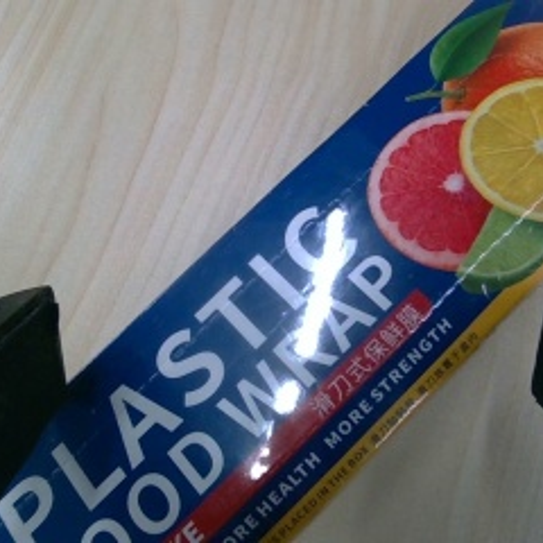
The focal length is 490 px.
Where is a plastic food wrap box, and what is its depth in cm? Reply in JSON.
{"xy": [247, 394], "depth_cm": 9.0}
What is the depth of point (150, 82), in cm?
16.5
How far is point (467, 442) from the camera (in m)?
0.132
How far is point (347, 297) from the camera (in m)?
0.092
